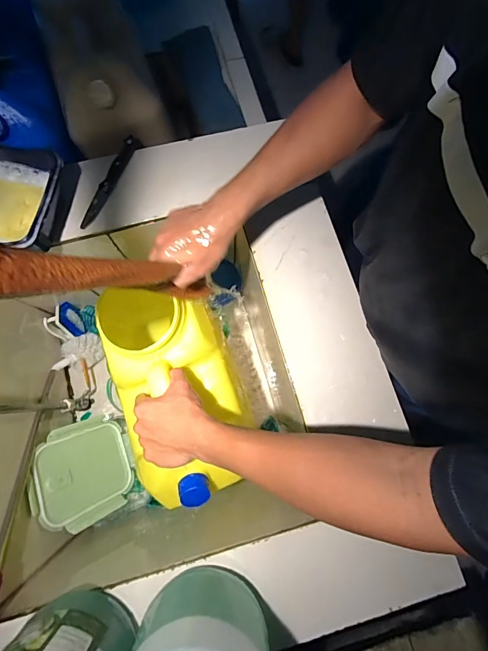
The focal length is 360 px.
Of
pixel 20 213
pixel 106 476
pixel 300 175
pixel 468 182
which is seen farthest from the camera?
pixel 106 476

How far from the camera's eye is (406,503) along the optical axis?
279 mm

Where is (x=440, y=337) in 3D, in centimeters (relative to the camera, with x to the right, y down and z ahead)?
(16.5, 0.9, 30.4)

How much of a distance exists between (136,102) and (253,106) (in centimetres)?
36.1

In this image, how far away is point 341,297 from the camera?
561mm

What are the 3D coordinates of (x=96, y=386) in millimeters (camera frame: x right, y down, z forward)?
(-359, 146, 884)

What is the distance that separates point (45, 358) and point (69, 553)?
390mm

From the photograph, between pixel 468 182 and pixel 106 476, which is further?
pixel 106 476

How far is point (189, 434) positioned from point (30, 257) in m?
0.254

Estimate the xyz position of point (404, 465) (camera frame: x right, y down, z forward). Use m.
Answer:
(0.129, 0.111, 0.300)

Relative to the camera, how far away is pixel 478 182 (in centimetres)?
21.3

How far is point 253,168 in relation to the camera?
0.402 m

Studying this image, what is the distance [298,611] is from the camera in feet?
1.604

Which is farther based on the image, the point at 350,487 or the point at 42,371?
the point at 42,371

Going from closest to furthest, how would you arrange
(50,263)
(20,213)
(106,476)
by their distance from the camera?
(50,263), (20,213), (106,476)

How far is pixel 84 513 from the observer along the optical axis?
27.42 inches

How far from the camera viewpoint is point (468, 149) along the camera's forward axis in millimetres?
216

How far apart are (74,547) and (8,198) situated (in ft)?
2.057

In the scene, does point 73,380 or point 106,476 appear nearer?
point 106,476

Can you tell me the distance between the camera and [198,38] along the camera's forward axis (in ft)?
2.817

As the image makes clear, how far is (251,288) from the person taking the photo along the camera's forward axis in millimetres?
794

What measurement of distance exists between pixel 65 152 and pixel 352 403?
0.638m

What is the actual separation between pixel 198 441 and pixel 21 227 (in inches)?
15.91
